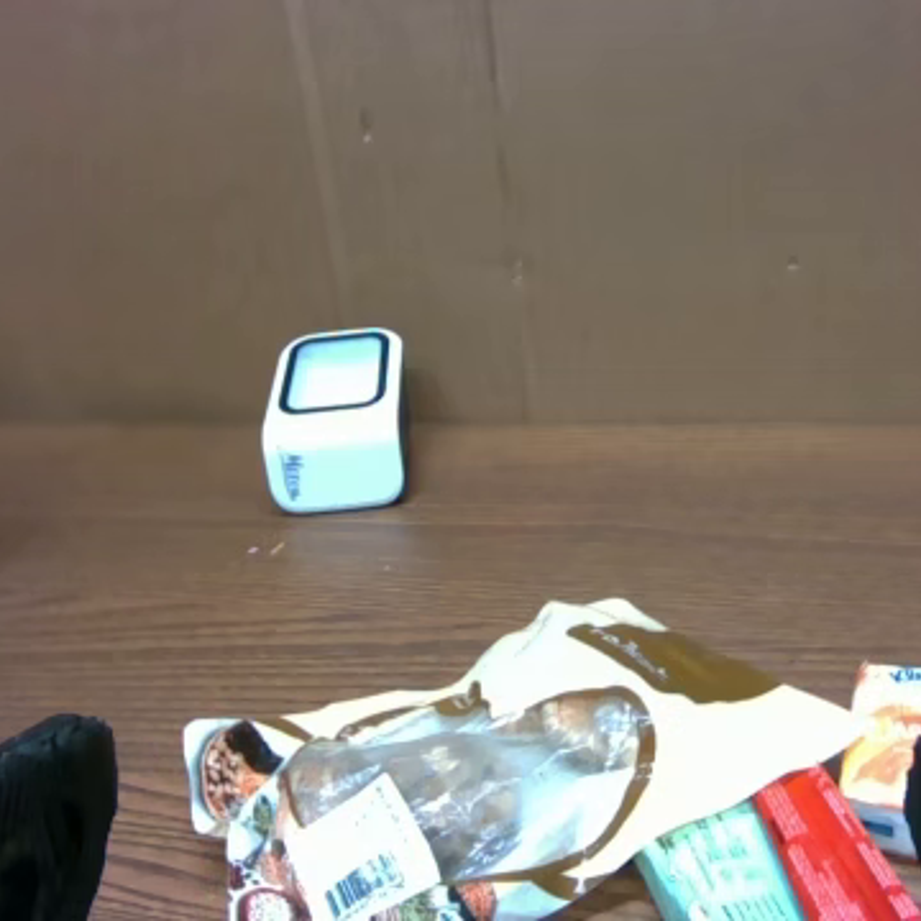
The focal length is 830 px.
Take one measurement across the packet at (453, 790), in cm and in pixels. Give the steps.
True size ≈ 21.5 cm
Opposite edges: (229, 864), (778, 684)
Size in the image = sqrt((778 - 229)^2 + (864 - 684)^2) = 578 px
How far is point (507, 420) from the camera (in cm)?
66.1
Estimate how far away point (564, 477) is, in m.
0.563
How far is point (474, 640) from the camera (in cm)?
41.2
